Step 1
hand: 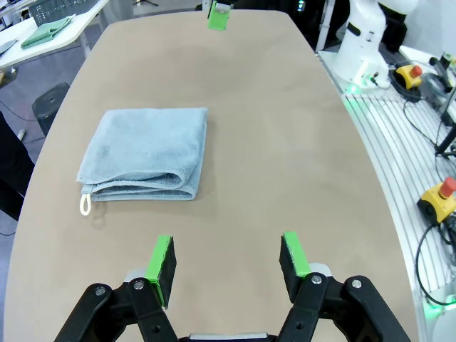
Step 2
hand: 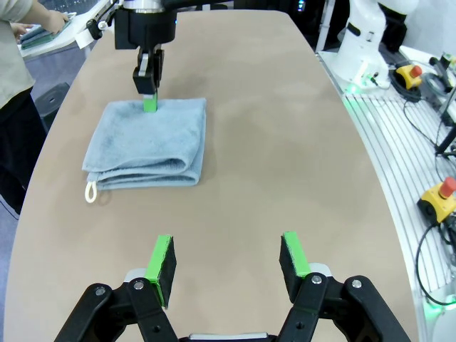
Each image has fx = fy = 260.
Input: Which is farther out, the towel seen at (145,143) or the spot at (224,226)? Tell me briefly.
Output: Probably the towel seen at (145,143).
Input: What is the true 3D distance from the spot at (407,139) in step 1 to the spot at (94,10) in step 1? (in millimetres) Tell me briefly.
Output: approx 1257 mm
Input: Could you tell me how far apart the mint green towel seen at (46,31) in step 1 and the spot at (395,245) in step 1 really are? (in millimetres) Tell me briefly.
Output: Around 1164 mm, point to point.
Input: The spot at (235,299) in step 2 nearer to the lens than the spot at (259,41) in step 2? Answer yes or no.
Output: yes
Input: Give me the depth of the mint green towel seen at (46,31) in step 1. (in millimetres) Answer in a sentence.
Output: It's 676 mm away.
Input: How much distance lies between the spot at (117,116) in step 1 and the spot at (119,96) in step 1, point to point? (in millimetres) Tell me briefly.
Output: Roughly 90 mm in a straight line.
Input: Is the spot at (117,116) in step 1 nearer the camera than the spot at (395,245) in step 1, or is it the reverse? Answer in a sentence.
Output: The spot at (395,245) in step 1 is in front.
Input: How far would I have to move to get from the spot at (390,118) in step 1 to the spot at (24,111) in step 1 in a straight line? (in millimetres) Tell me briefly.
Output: Around 2640 mm, point to point.
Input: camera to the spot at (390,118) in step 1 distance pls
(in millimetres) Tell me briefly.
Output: 660 mm, roughly.
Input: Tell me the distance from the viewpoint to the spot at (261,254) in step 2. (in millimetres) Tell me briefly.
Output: Roughly 312 mm from the viewpoint.
